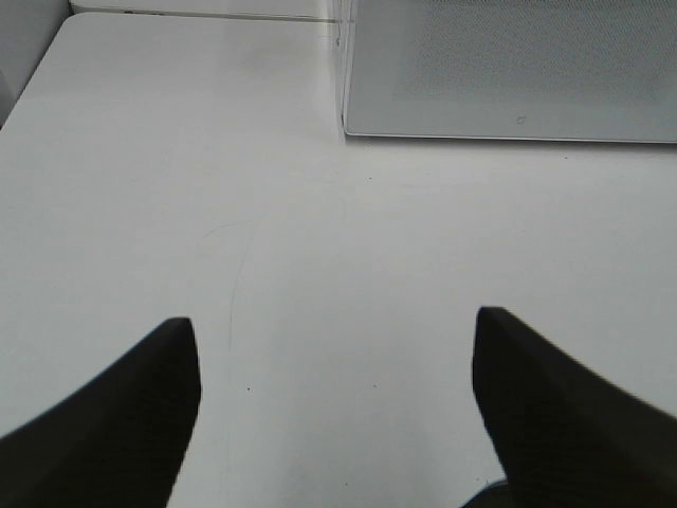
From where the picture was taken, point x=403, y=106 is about 47.7 cm away.
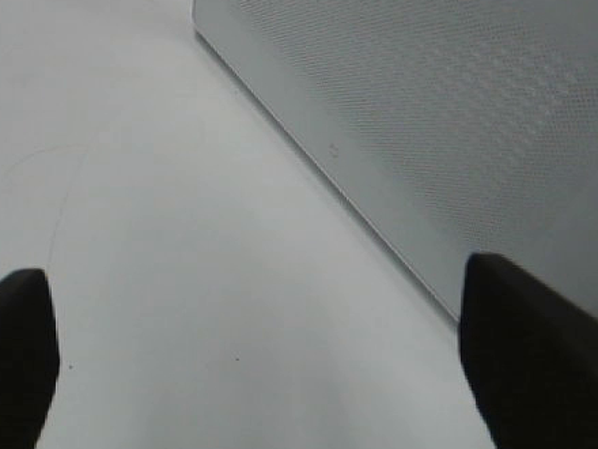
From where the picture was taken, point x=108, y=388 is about 36.0 cm away.
